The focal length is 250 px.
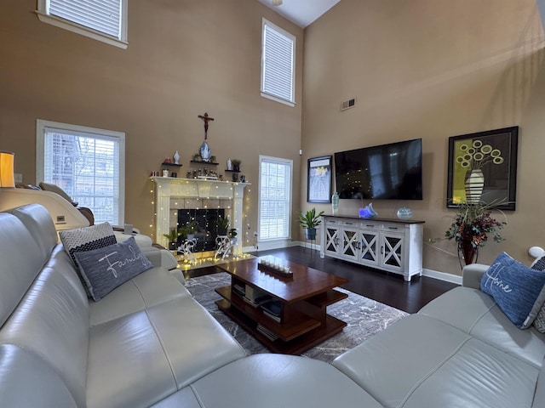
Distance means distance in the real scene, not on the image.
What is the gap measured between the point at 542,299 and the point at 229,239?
413 cm

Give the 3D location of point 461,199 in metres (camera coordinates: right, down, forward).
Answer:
(2.72, -0.07, 3.52)

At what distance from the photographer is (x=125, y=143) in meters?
3.95

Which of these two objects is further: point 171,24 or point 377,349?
point 171,24

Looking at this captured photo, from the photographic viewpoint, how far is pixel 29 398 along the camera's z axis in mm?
527

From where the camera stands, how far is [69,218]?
2.58 meters

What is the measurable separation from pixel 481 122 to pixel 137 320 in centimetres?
451

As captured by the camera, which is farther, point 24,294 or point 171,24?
point 171,24

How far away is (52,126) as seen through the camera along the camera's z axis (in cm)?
341

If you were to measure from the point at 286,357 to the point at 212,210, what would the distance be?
4.09m

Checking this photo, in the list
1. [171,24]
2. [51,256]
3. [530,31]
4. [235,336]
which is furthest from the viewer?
[171,24]

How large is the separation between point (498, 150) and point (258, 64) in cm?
464

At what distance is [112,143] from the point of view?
3.88 meters

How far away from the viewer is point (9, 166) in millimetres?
2111

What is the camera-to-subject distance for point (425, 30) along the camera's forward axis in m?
3.94

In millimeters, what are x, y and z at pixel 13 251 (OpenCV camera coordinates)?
(-1114, 203, 1053)

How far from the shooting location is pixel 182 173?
4.53m

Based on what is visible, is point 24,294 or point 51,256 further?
point 51,256

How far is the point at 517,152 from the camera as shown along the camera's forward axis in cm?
309

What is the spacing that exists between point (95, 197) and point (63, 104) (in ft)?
4.53

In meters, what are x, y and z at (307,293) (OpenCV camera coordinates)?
(0.27, 0.69, 1.88)

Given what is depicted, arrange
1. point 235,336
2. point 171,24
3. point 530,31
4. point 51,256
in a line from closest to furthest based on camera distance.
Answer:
point 51,256
point 235,336
point 530,31
point 171,24

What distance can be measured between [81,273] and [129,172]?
8.86ft
